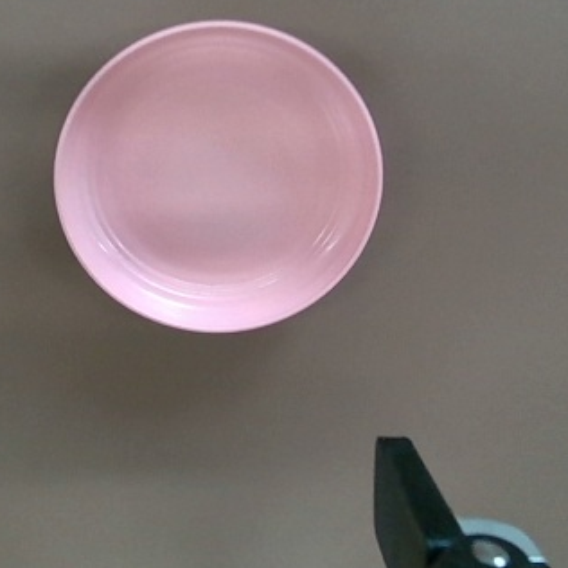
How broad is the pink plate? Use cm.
19.6 cm
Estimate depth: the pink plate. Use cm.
43.9 cm
